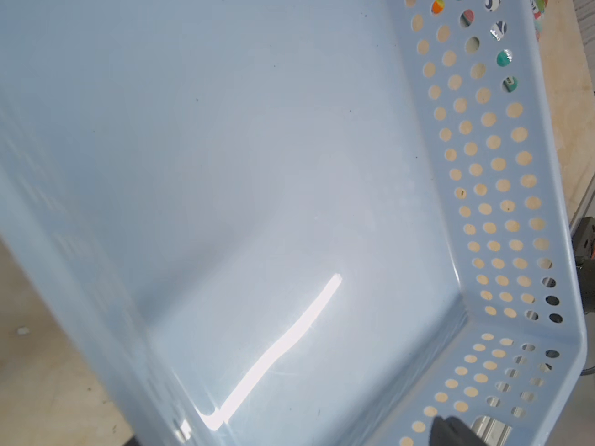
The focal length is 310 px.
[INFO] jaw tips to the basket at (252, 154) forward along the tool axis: 10 centimetres
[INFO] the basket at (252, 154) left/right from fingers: left: 2 centimetres
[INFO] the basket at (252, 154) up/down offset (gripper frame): up: 6 centimetres
